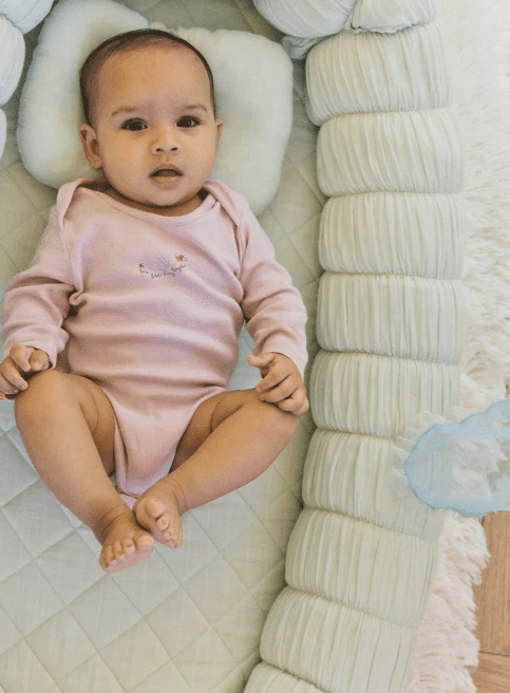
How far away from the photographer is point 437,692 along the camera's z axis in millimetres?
1221

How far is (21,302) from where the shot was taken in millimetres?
1054

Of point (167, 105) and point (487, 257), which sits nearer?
point (167, 105)

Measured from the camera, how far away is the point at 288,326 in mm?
1073

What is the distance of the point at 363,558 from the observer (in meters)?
1.08

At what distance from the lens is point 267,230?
1.21 meters

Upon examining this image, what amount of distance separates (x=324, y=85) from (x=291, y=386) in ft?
1.39

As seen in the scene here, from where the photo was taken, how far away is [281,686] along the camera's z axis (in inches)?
42.3

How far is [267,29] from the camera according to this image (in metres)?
1.22

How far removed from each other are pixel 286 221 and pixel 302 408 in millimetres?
306

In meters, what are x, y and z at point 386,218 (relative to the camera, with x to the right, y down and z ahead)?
(0.17, -0.16, 1.12)

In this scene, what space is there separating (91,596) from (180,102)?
63 centimetres

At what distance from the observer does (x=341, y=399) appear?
3.70 feet

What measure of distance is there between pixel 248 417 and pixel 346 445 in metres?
0.17

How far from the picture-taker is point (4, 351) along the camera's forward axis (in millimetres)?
1039

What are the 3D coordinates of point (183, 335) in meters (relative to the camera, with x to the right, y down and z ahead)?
(-0.09, -0.01, 1.08)

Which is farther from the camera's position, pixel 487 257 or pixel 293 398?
pixel 487 257

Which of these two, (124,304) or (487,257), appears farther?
(487,257)

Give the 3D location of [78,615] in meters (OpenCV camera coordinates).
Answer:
(-0.23, 0.35, 1.10)

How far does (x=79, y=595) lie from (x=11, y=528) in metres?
0.12

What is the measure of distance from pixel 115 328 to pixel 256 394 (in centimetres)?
20
